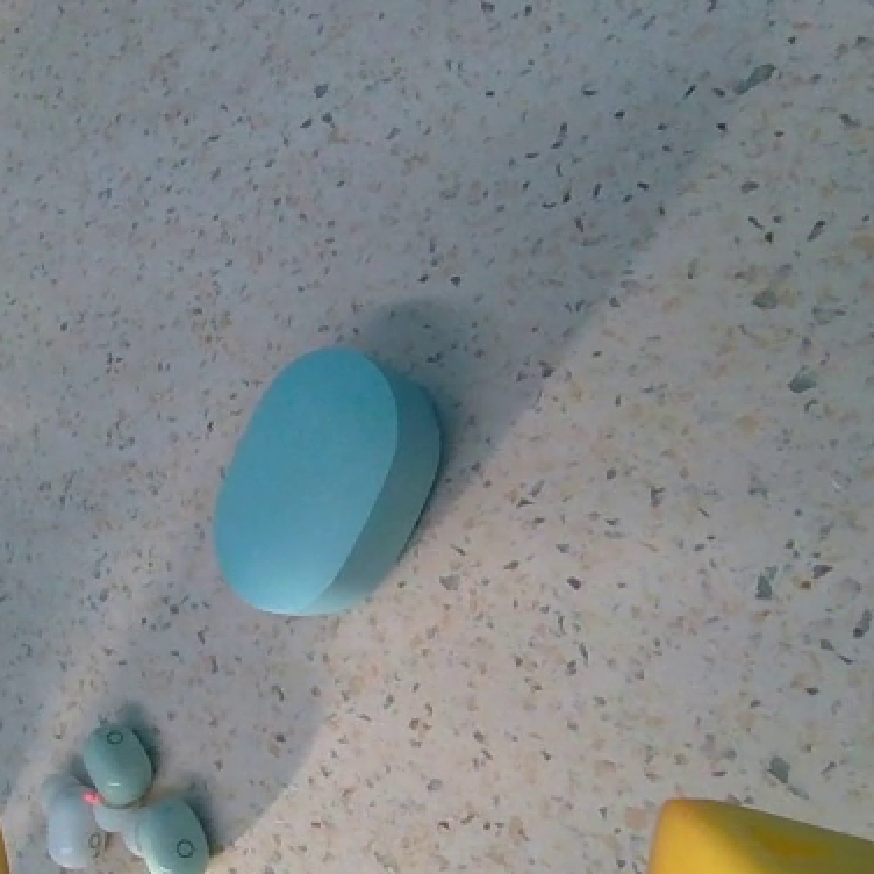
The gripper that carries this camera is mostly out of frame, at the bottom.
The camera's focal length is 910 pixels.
- Camera-to-teal case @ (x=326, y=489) range? Measure in centimetres.
- Close to 18.9 cm.
- How far should you strafe to line up with the teal case? Measure in centimetres.
- Best guess: 0.1 cm to the right.
